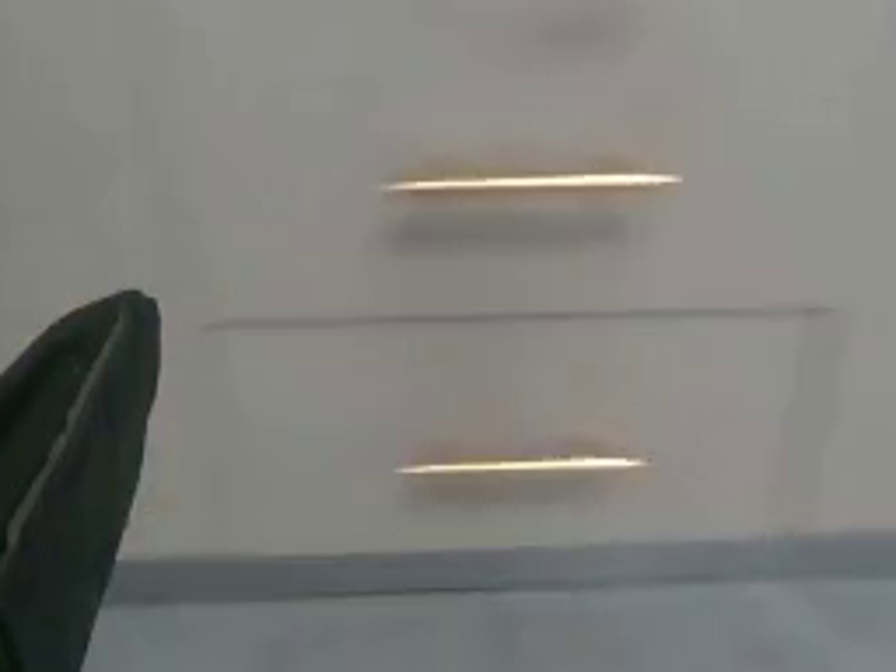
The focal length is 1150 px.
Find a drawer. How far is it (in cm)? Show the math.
Position in the image: (362, 400)
Opposite edges: (213, 441), (787, 425)
Span in the image = sqrt((787 - 213)**2 + (441 - 425)**2) = 574 px
Actual span ~ 42.7 cm
Distance = focal length * actual span / span in the image = 1150 * 42.7 / 574 = 85.5 cm
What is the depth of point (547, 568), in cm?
94.8
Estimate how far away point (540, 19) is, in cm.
64.7
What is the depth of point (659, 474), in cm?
89.3
